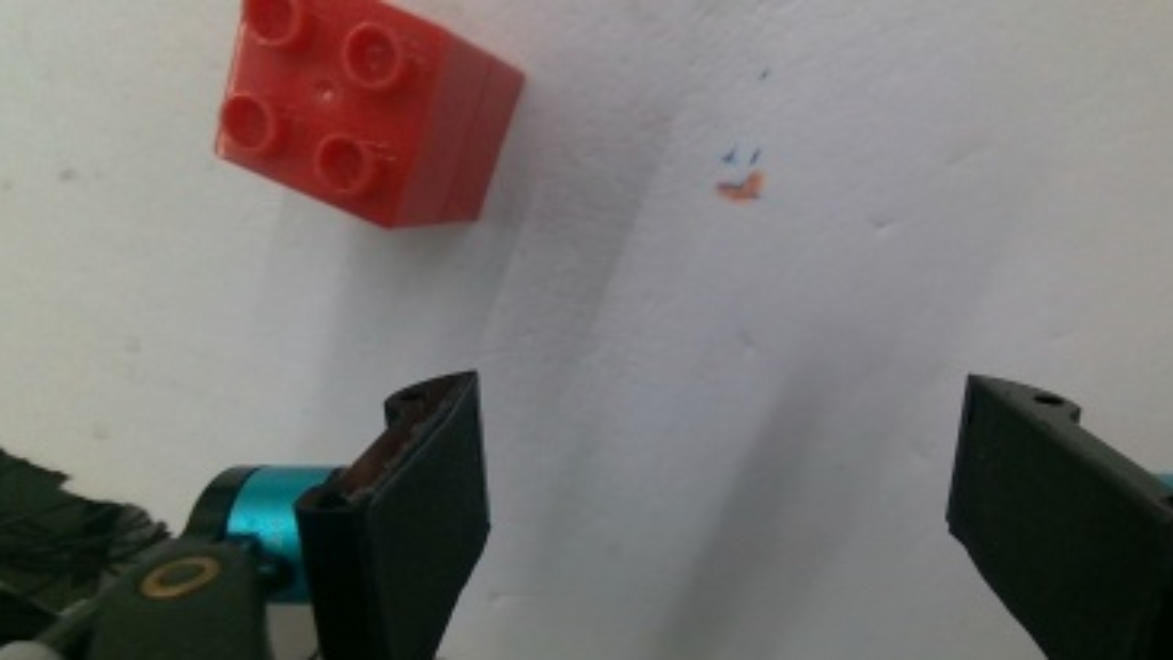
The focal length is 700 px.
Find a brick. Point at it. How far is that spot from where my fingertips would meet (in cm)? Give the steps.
Where the fingertips would meet: pixel (710, 431), depth ~ 11.4 cm
Brick: pixel (370, 107), depth ~ 10.4 cm
Forward = object depth - fingertip depth = 10.4 - 11.4 = -1.0 cm
Right of the fingertips ~ -5.2 cm
Down from the fingertips ~ -4.9 cm
Total distance = sqrt(forward**2 + right**2 + down**2) = sqrt((-1.0)**2 + (-5.2)**2 + (-4.9)**2) = 7.2 cm
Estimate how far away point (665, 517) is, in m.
0.156
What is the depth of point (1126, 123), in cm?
12.6
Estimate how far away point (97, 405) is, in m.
0.166
